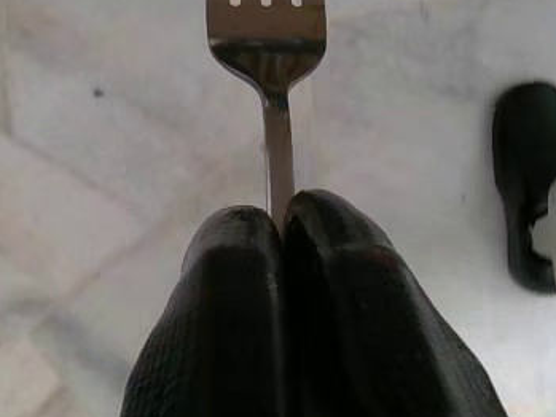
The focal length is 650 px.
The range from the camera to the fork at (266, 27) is 5 inches.
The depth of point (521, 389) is 26 inches.
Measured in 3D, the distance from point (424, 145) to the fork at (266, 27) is 21 inches.
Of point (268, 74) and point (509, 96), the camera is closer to point (268, 74).
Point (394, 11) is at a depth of 25 inches.
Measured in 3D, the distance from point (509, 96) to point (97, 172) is 17 inches.
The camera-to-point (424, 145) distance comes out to 25 inches.
